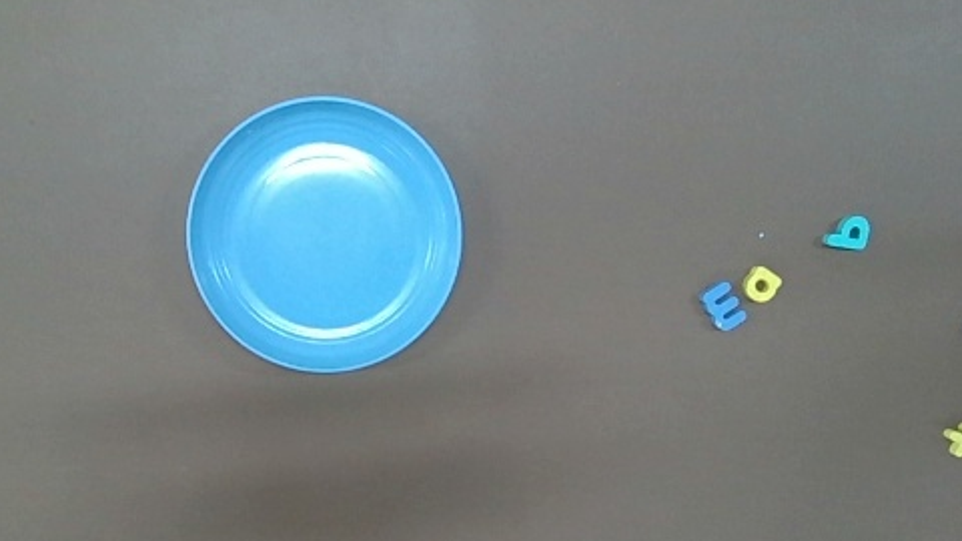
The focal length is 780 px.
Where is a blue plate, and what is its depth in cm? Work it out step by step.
Position in the image: (323, 215)
Endpoints: (187, 235), (459, 235)
Span in pixels = 459 - 187 = 272 px
Actual span ~ 19.6 cm
Depth = focal length * actual span / span in pixels = 780 * 19.6 / 272 = 56.2 cm
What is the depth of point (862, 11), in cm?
57.1
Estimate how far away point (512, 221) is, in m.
0.587
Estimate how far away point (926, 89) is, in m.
0.585
